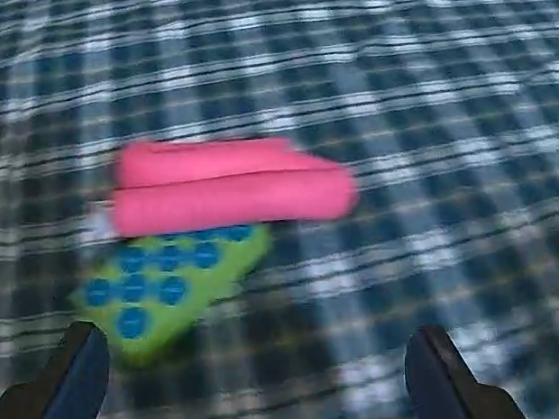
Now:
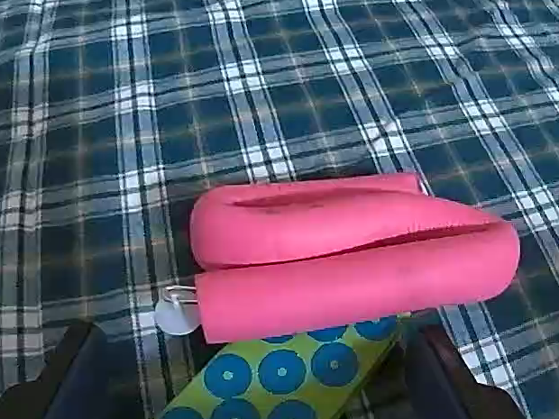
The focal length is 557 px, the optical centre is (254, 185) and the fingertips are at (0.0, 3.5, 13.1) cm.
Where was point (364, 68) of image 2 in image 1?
[270, 71]
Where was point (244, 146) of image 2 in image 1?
[173, 124]
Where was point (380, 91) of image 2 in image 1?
[279, 87]
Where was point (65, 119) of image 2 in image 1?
[47, 107]
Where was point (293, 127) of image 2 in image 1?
[209, 112]
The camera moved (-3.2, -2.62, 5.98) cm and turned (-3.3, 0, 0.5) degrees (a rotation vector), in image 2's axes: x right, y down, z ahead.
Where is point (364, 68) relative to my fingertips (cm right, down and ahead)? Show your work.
In image 1: (270, 71)
Lens distortion: small
Without the rotation = (270, 71) rotated by (3.3, 0, -0.5) degrees = (269, 37)
Parallax in x = 269 - 364 = -95 px
Pixels from centre = 269 - 254 = 15 px
Depth = (focal length · move right - pixels from centre · move ahead) / parallax = (557 · (-3.2) - 15 · 5.98) / (-95) = (-1782.4 - 89.7) / (-95) = -1872.1 / (-95) = 19.7 cm
Right of the camera = (x - centre x) · depth / focal length = (364 - 254) · 19.7 / 557 = 3.9 cm
Down from the camera = (y - centre y) · depth / focal length = (68 - 185) · 19.7 / 557 = -4.1 cm
From the fingertips = (right, down, depth) - fingertips = (3.9, -4.1, 19.7) - (0.0, 3.5, 13.1) = (3.9, -7.6, 6.6) cm
Would the fingertips close on that exact spot? no
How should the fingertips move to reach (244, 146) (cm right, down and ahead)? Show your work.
In image 1: (173, 124)
Lens distortion: small
Without the rotation = (173, 124) rotated by (3.3, 0, -0.5) degrees = (172, 92)
Parallax in x = 172 - 244 = -72 px
Pixels from centre = 172 - 254 = -82 px
Depth = (focal length · move right - pixels from centre · move ahead) / parallax = (557 · (-3.2) - (-82) · 5.98) / (-72) = (-1782.4 - (-490.36)) / (-72) = -1292.04 / (-72) = 17.9 cm
Right of the camera = (x - centre x) · depth / focal length = (244 - 254) · 17.9 / 557 = -0.3 cm
Down from the camera = (y - centre y) · depth / focal length = (146 - 185) · 17.9 / 557 = -1.3 cm
From the fingertips = (right, down, depth) - fingertips = (-0.3, -1.3, 17.9) - (0.0, 3.5, 13.1) = (-0.3, -4.8, 4.8) cm
Would the fingertips close on that exact spot? no
